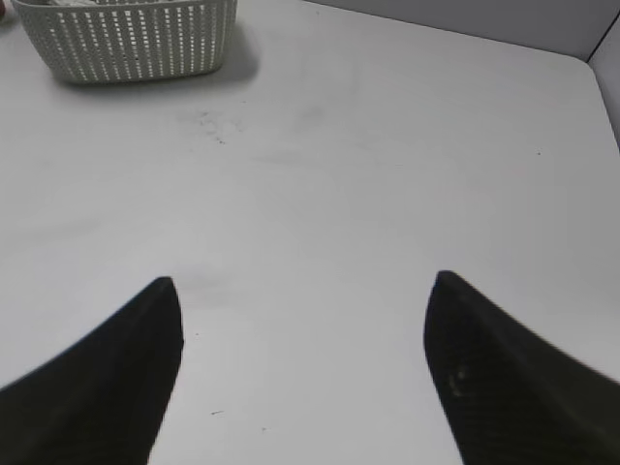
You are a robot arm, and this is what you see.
<question>Is the gap between the fingertips and the basket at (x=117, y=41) smaller than 99 cm?</question>
<answer>yes</answer>
